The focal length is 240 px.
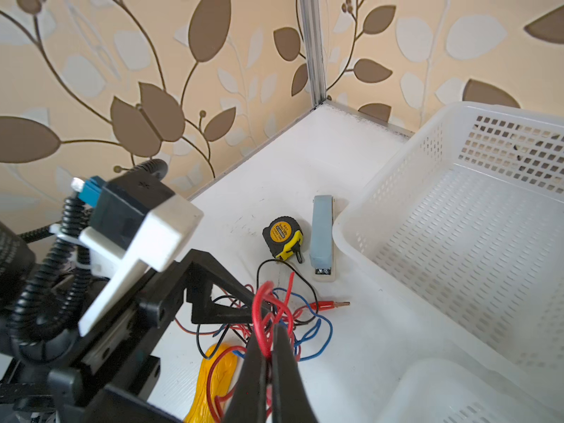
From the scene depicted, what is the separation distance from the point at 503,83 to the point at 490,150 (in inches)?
3.99

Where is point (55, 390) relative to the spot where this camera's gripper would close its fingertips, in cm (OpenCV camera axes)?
(-10.6, 3.5, 1.9)

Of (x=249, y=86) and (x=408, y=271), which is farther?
(x=249, y=86)

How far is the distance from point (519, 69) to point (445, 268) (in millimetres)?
307

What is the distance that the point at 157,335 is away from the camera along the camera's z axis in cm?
17.8

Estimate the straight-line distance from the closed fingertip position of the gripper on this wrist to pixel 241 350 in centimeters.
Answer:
29.7

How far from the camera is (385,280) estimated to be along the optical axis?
0.285 meters

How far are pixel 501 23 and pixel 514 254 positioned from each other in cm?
31.8

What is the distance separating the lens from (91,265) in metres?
0.140

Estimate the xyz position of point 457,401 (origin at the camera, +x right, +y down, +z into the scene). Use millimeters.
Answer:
(166, 170, 241)

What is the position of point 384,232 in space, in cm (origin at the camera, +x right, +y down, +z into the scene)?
(17.3, 3.3, 41.8)

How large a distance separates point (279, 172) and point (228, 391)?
41.8 centimetres

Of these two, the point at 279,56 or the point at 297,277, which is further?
the point at 279,56

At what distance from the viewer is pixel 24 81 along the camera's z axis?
1.196 ft

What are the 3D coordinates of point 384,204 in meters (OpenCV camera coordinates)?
(0.165, -0.012, 0.396)

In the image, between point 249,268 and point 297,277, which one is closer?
point 297,277

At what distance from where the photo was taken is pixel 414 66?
492mm

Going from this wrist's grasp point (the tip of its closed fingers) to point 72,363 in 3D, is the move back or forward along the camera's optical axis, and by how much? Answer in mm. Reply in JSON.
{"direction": "forward", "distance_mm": 22}

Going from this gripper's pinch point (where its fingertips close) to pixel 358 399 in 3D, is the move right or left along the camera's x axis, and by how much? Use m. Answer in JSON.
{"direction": "right", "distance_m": 0.102}

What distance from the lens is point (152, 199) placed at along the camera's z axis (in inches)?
4.65

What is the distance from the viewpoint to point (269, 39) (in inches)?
23.02

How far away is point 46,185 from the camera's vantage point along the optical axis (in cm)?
45.4

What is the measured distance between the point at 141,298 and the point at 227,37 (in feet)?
1.838

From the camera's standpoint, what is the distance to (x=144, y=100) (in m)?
0.484

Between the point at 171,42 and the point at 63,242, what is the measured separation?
0.489 metres
